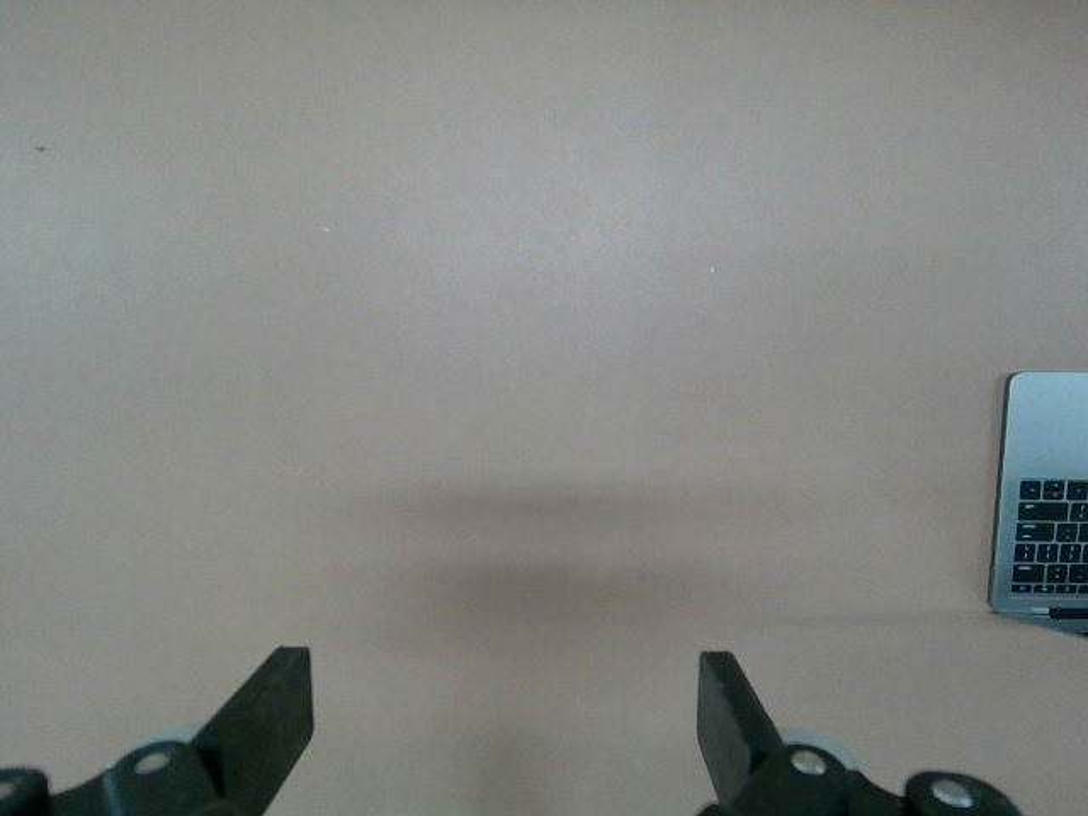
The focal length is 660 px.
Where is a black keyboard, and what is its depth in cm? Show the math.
Pixel: (1051, 514)
Opposite edges: (1049, 480), (1049, 594)
Span in the image = 594 - 480 = 114 px
Real span ~ 10.0 cm
Depth = focal length * real span / span in the image = 660 * 10.0 / 114 = 57.9 cm
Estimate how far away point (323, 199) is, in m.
0.560
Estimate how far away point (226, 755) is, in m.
0.114
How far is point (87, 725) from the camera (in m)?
0.628
